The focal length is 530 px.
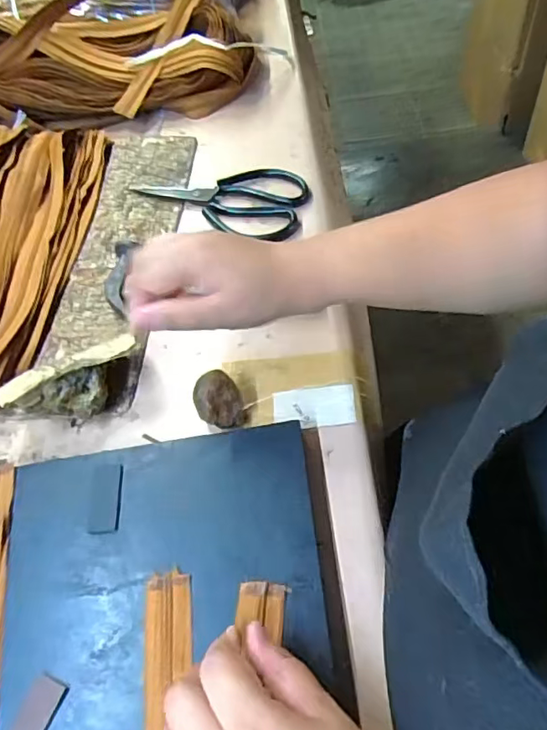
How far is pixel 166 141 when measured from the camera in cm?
66.1

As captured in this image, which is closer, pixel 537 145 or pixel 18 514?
pixel 18 514

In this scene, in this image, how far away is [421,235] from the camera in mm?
366

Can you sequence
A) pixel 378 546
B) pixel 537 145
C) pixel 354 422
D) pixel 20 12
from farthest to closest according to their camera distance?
1. pixel 537 145
2. pixel 20 12
3. pixel 354 422
4. pixel 378 546

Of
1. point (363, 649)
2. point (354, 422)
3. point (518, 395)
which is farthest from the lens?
point (354, 422)

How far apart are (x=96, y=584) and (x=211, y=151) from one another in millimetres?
509

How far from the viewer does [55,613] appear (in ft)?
1.224

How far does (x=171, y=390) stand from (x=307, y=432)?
0.131 m

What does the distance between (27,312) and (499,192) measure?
0.430 metres

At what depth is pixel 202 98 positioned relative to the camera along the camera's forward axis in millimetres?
682

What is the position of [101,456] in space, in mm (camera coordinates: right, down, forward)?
(-134, 70, 429)

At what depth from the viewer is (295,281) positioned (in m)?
0.370

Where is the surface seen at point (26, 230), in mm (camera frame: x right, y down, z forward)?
(-266, -146, 566)

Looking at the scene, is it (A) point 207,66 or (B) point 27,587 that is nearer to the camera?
(B) point 27,587

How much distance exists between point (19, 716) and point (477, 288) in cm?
39.8

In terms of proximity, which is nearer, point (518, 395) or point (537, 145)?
point (518, 395)

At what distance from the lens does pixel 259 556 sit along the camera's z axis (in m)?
0.378

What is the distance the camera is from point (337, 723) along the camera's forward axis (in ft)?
0.909

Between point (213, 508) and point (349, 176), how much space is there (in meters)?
1.578

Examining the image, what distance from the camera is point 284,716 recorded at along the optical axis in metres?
0.267

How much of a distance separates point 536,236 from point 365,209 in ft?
4.632

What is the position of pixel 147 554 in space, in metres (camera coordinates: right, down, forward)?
(-0.087, 0.130, 0.387)

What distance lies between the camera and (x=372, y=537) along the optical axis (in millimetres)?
401
